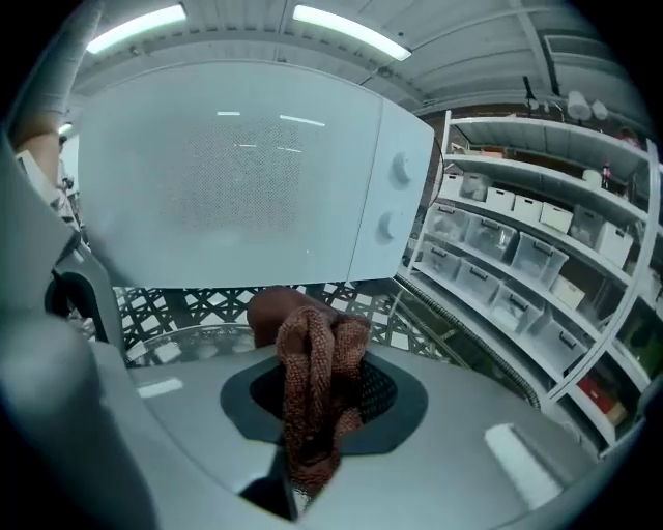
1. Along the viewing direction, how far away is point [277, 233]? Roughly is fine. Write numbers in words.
one hundred fifty-seven millimetres
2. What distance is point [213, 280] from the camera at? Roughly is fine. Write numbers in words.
one hundred fifty millimetres
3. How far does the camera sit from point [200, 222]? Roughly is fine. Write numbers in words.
one hundred twenty-two millimetres
